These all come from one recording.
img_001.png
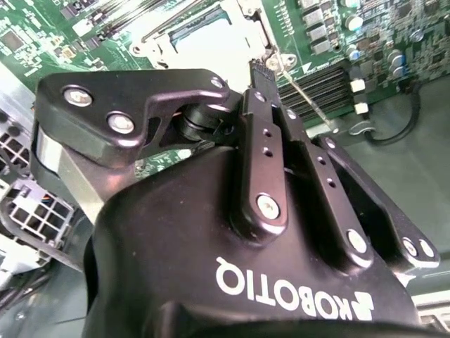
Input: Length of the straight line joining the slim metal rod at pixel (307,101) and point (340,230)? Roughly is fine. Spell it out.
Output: Seventeen centimetres
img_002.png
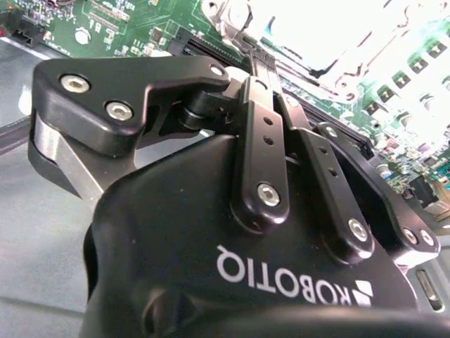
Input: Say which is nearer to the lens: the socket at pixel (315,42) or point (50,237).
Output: Point (50,237)
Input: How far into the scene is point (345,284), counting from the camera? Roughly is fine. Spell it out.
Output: Six centimetres
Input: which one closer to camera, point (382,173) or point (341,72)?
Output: Point (341,72)
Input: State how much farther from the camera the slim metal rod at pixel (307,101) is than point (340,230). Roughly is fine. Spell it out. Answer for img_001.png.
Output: Fifteen centimetres
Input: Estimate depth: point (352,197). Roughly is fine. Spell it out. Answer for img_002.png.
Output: Eight centimetres
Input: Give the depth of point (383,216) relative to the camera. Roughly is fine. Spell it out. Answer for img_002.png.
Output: Nine centimetres
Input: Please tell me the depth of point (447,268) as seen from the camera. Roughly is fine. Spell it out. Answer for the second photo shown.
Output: Seventeen centimetres
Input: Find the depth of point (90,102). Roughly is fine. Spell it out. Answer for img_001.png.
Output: Seven centimetres
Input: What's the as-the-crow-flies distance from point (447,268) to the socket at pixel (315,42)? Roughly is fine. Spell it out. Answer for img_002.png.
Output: Sixteen centimetres
